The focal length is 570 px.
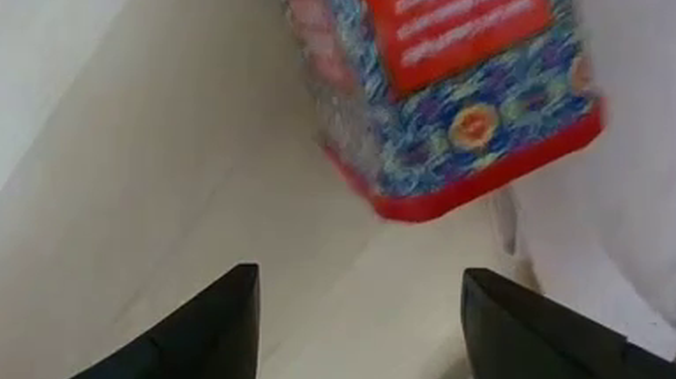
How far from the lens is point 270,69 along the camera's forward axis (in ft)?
0.50

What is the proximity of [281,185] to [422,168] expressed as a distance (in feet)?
0.24

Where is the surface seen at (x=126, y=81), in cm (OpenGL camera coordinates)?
(-5.5, 2.8, -14.5)

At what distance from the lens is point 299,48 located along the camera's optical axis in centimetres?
15.1

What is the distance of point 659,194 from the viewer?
0.17 meters

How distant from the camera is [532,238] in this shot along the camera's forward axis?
0.17 m

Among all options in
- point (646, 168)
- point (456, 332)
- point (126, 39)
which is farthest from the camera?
point (456, 332)

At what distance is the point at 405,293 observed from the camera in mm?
184

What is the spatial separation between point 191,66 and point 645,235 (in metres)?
0.14

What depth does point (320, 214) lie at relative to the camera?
169 mm

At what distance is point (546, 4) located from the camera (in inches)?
3.63

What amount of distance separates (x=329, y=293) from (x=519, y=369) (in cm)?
9.9

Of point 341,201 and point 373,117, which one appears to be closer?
point 373,117

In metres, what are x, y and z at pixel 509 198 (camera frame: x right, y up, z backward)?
(0.052, -0.003, -0.180)

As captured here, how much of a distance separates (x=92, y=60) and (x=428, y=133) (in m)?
0.09

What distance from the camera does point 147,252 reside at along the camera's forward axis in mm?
160

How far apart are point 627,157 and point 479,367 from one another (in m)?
0.09

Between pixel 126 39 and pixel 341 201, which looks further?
pixel 341 201

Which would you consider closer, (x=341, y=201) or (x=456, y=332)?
(x=341, y=201)

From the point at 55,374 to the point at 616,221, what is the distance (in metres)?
0.17

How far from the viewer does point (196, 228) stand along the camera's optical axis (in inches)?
6.36

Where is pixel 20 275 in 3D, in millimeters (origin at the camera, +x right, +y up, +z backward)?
(-90, -24, -154)

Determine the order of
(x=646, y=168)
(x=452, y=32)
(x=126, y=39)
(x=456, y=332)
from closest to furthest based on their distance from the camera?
(x=452, y=32) → (x=126, y=39) → (x=646, y=168) → (x=456, y=332)
